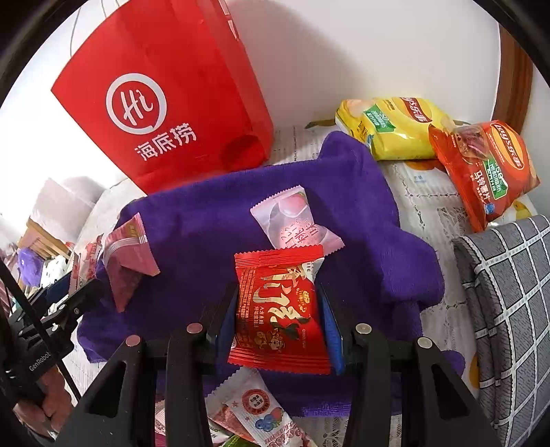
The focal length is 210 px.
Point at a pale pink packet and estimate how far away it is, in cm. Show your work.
Position in the image: (296, 220)
Edge pixels: (271, 244), (312, 217)
Apparent span = √((312 - 271)² + (244 - 217)²) = 49 px
Actual span ≈ 4.3 cm
Distance from the camera = focal length · actual span / apparent span = 210 · 4.3 / 49 = 18.4 cm
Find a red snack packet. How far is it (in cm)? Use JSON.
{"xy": [278, 309], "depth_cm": 10.0}
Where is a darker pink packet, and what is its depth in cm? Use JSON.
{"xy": [129, 254], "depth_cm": 17.8}
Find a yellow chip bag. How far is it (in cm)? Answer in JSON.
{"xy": [395, 131], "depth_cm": 18.8}
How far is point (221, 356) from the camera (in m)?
0.070
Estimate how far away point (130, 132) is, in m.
0.190
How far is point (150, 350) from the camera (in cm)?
6.4
